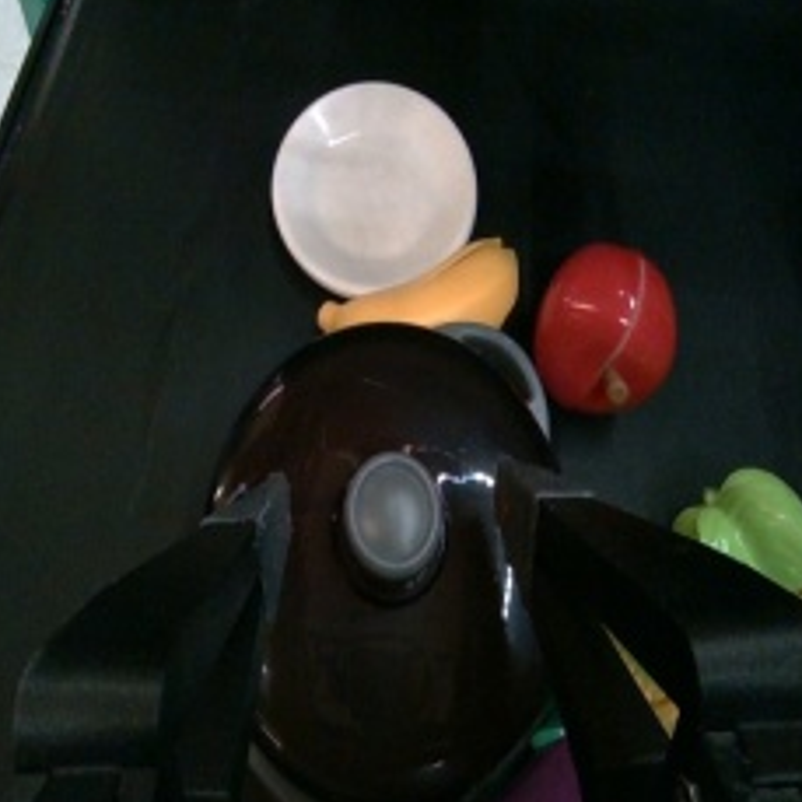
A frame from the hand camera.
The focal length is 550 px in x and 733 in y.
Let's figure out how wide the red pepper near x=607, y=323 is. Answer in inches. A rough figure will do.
The span of the red pepper near x=607, y=323 from edge to edge is 2 inches.

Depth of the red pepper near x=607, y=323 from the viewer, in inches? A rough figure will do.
The red pepper near x=607, y=323 lies at roughly 8 inches from the camera.

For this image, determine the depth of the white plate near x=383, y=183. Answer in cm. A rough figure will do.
The white plate near x=383, y=183 lies at roughly 28 centimeters from the camera.

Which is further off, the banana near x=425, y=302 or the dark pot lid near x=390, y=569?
Of the banana near x=425, y=302 and the dark pot lid near x=390, y=569, the camera is farther from the banana.

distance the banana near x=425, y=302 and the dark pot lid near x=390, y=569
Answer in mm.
The real-world distance between the banana near x=425, y=302 and the dark pot lid near x=390, y=569 is approximately 126 millimeters.

